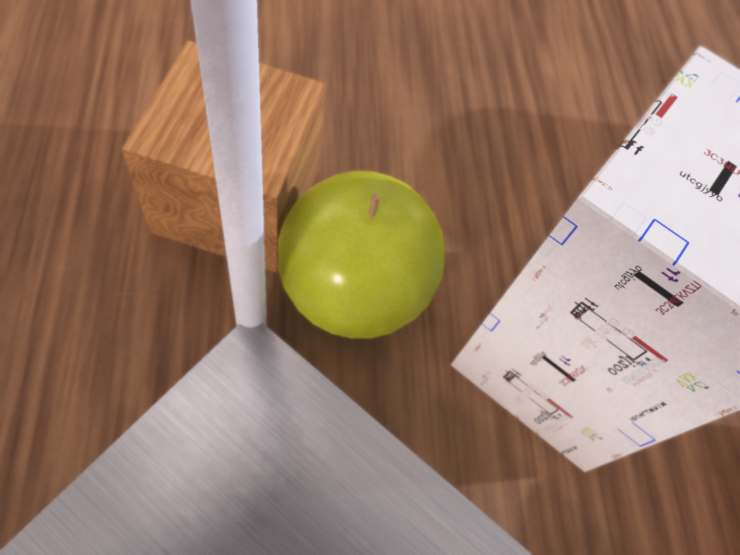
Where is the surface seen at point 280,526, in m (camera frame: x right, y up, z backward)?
(-0.029, -0.081, -0.205)

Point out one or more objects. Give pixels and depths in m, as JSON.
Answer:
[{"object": "cube", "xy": [186, 161], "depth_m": 0.215}]

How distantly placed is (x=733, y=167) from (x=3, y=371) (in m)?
0.245

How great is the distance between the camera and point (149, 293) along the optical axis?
251 mm

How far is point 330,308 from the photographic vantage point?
216 mm

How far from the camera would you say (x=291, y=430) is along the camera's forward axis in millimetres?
219

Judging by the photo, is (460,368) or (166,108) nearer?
(166,108)

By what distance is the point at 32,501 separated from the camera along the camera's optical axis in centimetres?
21.2

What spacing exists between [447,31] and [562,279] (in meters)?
0.218

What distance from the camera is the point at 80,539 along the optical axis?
7.70 inches

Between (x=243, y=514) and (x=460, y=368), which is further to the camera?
(x=460, y=368)

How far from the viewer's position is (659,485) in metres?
0.244

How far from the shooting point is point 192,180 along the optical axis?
21.9cm

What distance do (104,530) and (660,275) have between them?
0.587 ft

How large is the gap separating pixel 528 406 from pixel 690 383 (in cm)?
7.6

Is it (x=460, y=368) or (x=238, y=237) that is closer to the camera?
(x=238, y=237)

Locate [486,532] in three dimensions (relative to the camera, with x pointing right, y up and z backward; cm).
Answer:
(3.9, -8.6, -21.3)

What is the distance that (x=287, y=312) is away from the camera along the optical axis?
0.839 feet
